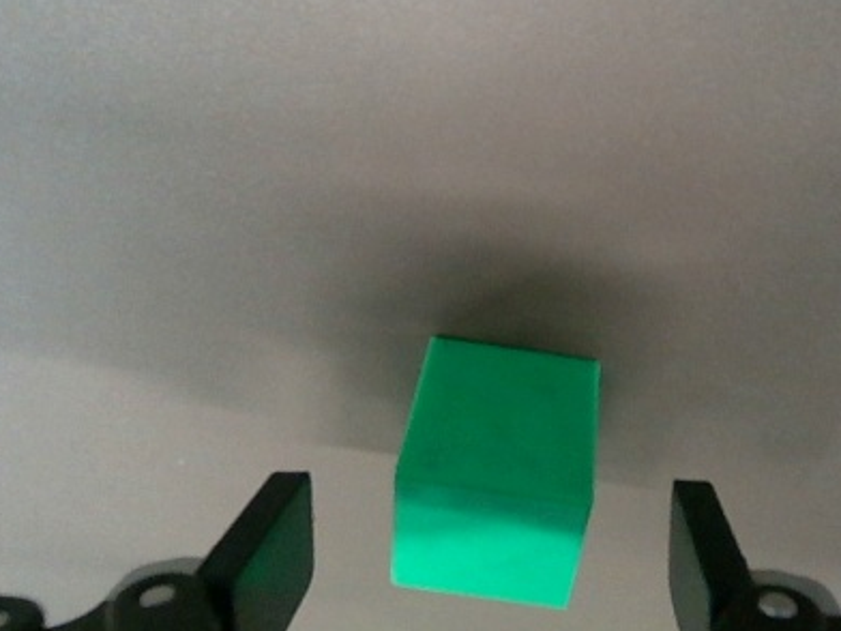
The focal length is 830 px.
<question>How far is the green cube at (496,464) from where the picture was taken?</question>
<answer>I'd estimate 14.7cm.</answer>
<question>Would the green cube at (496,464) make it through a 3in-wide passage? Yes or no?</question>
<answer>Yes.</answer>
